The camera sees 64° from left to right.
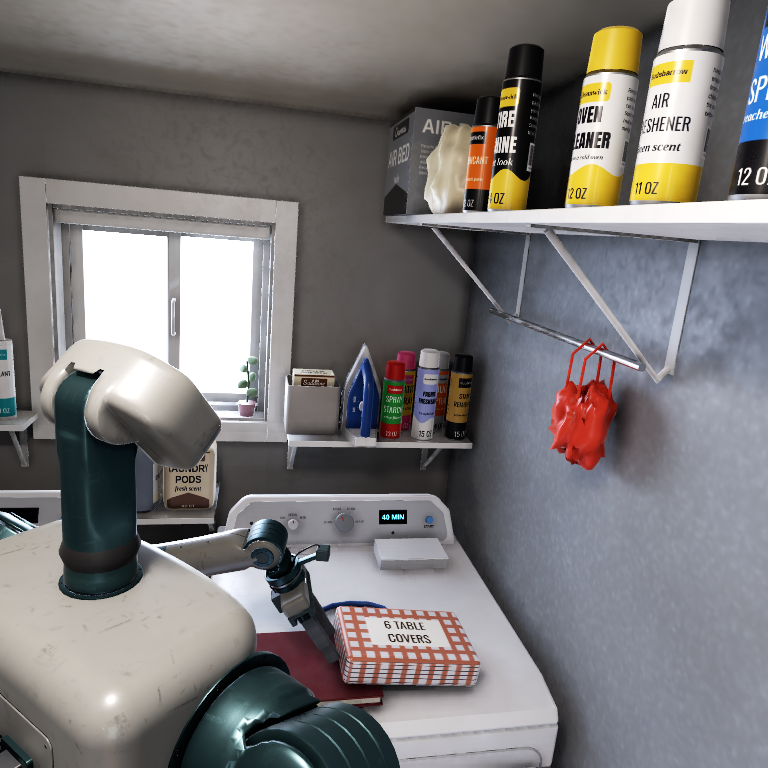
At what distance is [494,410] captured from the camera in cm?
167.4

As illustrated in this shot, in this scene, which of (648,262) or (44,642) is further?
(648,262)

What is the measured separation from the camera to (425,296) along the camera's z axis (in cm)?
187.6

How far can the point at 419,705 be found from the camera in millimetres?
1154

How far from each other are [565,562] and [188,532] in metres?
1.186

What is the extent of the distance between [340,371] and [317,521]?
46.7cm

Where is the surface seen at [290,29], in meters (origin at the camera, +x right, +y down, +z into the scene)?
(-0.176, -0.666, 1.148)

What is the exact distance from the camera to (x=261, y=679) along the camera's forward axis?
0.495 m

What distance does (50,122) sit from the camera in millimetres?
1566

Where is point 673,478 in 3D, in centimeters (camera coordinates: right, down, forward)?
(45.5, 14.8, 95.9)

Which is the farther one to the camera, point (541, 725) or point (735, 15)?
point (541, 725)

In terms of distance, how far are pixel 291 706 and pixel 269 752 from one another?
46 millimetres

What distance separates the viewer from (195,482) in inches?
65.10

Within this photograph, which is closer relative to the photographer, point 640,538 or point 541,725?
point 640,538

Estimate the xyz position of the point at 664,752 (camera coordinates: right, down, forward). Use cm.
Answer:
(44.0, 57.8, 95.9)

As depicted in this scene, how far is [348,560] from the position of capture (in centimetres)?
161.7

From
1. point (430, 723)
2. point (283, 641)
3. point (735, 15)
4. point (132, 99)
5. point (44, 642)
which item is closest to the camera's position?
point (44, 642)

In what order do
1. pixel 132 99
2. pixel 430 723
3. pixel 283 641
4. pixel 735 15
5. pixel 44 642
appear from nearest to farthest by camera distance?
1. pixel 44 642
2. pixel 735 15
3. pixel 430 723
4. pixel 283 641
5. pixel 132 99

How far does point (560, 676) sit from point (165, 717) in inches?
41.70

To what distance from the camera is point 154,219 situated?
65.97 inches

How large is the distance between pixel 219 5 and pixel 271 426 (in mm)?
1127

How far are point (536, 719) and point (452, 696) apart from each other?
0.165 metres

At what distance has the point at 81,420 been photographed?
0.484 metres
